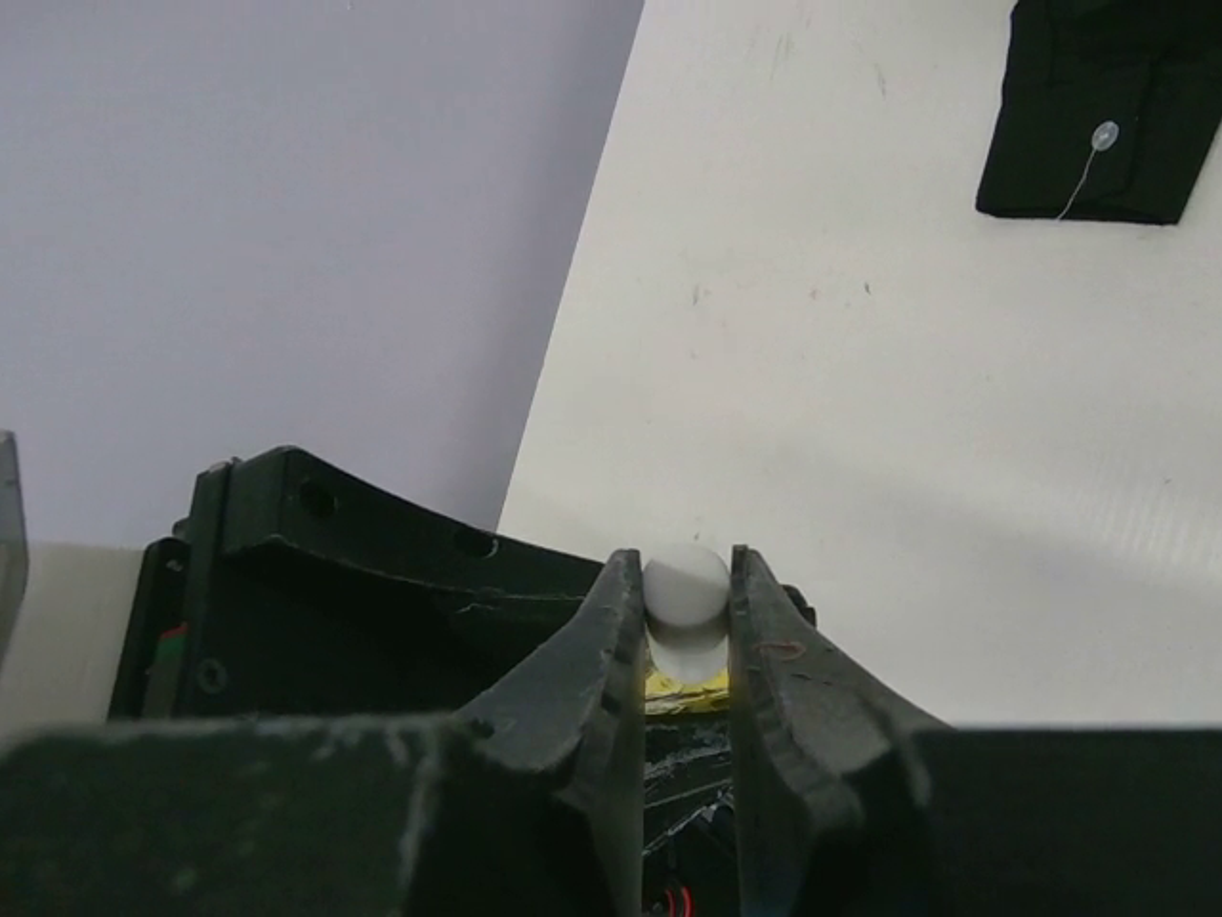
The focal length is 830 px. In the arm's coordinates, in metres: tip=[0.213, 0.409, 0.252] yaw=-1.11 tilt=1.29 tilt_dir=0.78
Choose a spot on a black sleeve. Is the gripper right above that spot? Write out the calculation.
Black sleeve: at (1129, 62)
Going straight down, the gripper lands at: (693, 564)
Error right in the image ≈ 0.025 m
Error up in the image ≈ 0.223 m
Image right, in the arm's axes = (cos(yaw), sin(yaw)) = (cos(-1.11), sin(-1.11)) = (0.445, -0.896)
Image up, in the arm's axes = (-sin(yaw), cos(yaw)) = (0.896, 0.445)
Move = error right × image right + error up × image up = 0.025 × (0.445, -0.896) + 0.223 × (0.896, 0.445) = (0.211, 0.077) m
Target = tip + move = (0.213, 0.409) + (0.211, 0.077) = (0.424, 0.486) m
Length of the move = √(0.211² + 0.077²) = 0.225 m
Lined up (within 0.02 m)? 0.225 ≥ 0.02, so no
